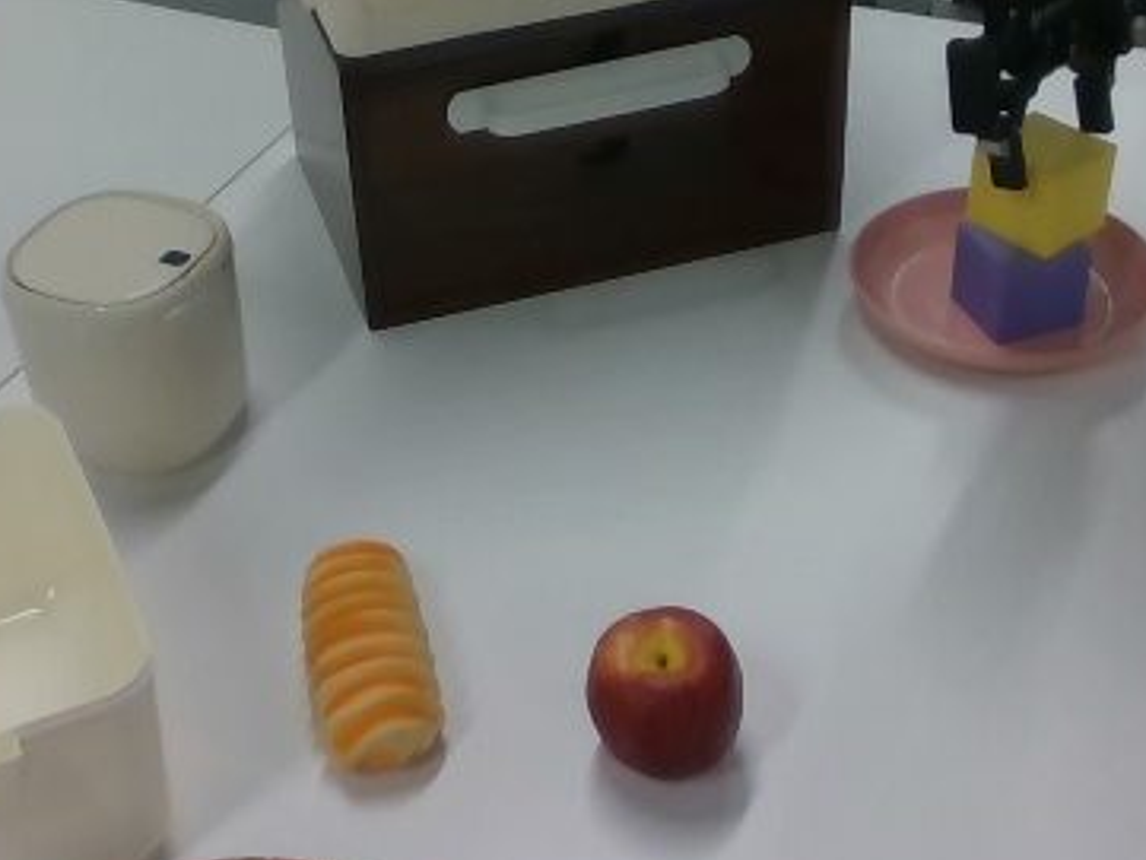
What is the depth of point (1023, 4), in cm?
115.3
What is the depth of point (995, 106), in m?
1.157
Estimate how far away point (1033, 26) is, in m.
1.172
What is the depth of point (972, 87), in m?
1.159
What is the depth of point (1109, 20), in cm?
122.2
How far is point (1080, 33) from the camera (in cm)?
118.8
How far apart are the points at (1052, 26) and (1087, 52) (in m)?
0.038
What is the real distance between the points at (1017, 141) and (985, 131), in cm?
3.0
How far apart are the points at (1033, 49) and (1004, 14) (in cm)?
3.1
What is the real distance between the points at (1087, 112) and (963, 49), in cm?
14.0
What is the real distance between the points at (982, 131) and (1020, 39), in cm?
6.1
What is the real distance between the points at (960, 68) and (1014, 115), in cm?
4.6
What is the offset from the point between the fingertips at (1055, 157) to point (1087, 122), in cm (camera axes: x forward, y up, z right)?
2.5, 2.3, 2.9
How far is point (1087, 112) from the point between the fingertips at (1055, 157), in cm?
4.6
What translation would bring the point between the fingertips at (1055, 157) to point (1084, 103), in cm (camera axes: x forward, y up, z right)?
2.1, 3.5, 2.5
